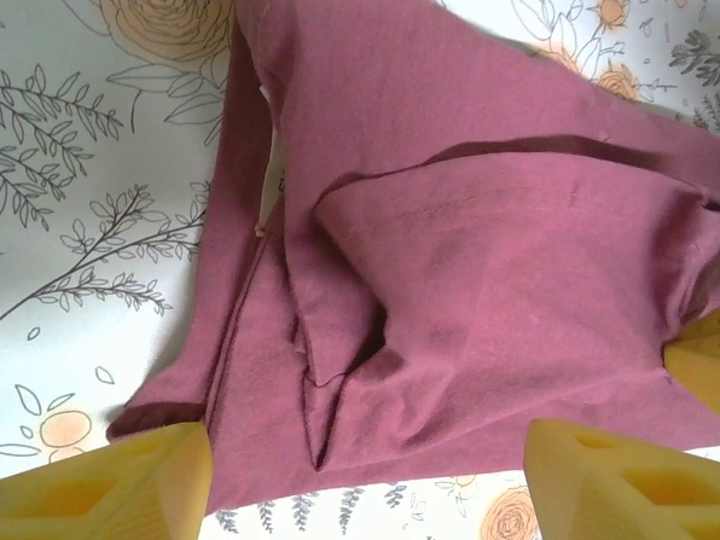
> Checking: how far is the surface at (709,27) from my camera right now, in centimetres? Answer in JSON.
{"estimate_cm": 23.4}
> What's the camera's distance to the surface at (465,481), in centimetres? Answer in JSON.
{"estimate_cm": 20.5}
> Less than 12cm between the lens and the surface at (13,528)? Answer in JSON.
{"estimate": true}
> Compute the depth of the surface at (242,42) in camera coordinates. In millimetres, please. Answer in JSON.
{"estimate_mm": 141}
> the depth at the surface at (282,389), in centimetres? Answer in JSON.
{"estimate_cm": 16.2}
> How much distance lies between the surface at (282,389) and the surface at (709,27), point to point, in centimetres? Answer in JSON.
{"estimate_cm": 27.0}
